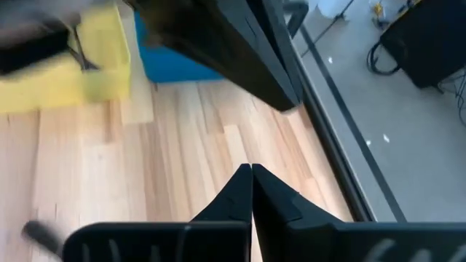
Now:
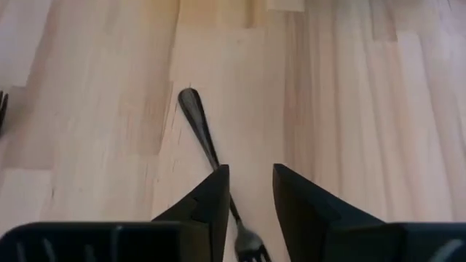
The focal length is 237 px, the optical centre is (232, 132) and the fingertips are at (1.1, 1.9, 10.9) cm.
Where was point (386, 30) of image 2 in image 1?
[215, 126]
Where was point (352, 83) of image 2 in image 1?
[196, 170]
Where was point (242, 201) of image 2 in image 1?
out of view
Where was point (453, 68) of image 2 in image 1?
[261, 145]
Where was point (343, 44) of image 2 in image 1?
[186, 141]
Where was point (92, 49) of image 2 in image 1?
out of view
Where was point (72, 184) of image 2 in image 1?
out of view
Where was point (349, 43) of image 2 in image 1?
[190, 139]
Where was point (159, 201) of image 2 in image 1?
out of view
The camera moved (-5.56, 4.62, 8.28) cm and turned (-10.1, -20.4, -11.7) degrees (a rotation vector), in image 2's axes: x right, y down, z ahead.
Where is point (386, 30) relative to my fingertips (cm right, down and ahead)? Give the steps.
Match in image 1: (215, 126)
Lens distortion: small
Without the rotation = (215, 126) rotated by (10.1, 20.4, 11.7) degrees = (308, 88)
Disparity in x = 308 - 386 = -78 px
Pixels from centre = 308 - 232 = 76 px
Depth = (focal length * move right - pixels from centre * move ahead) / disparity = (237 * (-5.56) - 76 * 8.28) / (-78) = (-1317.72 - 629.28) / (-78) = -1947 / (-78) = 25.0 cm
Right of the camera: about 16.5 cm
Down from the camera: about -10.9 cm
From the fingertips = (right, down, depth) - fingertips = (16.5, -10.9, 25.0) - (1.1, 1.9, 10.9) = (15.4, -12.8, 14.1) cm
Would closing now pinch that exact spot? no
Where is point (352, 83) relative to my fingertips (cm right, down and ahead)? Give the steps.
Match in image 1: (196, 170)
Lens distortion: small
Without the rotation = (196, 170) rotated by (10.1, 20.4, 11.7) degrees = (278, 129)
Disparity in x = 278 - 352 = -74 px
Pixels from centre = 278 - 232 = 46 px
Depth = (focal length * move right - pixels from centre * move ahead) / disparity = (237 * (-5.56) - 46 * 8.28) / (-74) = (-1317.72 - 380.88) / (-74) = -1698.6 / (-74) = 23.0 cm
Right of the camera: about 11.8 cm
Down from the camera: about -4.8 cm
From the fingertips = (right, down, depth) - fingertips = (11.8, -4.8, 23.0) - (1.1, 1.9, 10.9) = (10.7, -6.7, 12.1) cm
Would closing now pinch that exact spot? no
